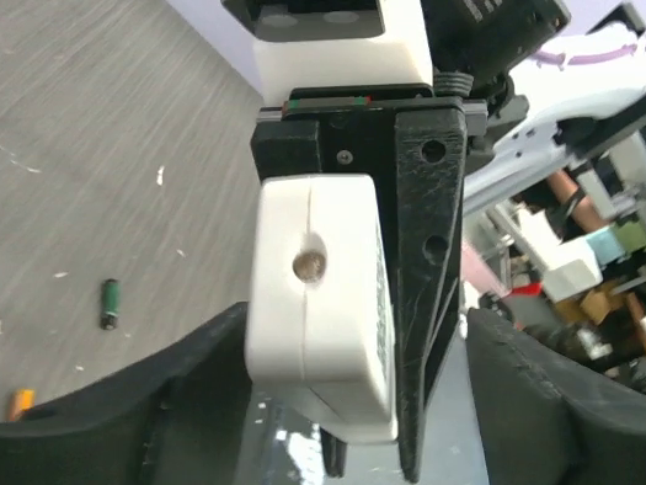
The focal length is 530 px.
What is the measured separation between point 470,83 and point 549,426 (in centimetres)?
18.1

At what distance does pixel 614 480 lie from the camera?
57 mm

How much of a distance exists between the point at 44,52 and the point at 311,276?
54.3cm

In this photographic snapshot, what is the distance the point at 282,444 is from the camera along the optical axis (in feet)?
1.685

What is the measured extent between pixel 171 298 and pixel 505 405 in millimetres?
440

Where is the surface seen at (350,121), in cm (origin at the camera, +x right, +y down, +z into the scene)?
(0.9, -4.0, 17.6)

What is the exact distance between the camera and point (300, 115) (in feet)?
0.584

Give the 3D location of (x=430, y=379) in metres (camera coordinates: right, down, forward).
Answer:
(0.038, 0.048, 0.185)

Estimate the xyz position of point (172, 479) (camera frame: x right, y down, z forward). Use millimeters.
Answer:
(-24, 38, 88)

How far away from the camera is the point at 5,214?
42.8 cm

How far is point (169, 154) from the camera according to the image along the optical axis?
0.598 meters

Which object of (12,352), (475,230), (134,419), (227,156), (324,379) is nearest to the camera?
(134,419)

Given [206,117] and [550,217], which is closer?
[206,117]

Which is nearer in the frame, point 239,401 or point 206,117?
point 239,401

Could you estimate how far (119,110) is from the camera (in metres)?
0.573

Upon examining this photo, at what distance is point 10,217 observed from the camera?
429 mm

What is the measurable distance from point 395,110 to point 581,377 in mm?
110

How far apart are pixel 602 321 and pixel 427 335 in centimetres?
359.8

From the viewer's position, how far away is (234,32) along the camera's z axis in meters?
0.770

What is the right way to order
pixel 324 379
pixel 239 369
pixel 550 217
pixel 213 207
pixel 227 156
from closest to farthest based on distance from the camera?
pixel 324 379
pixel 239 369
pixel 213 207
pixel 227 156
pixel 550 217

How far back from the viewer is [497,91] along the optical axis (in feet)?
0.910

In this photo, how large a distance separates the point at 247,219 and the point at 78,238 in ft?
0.710
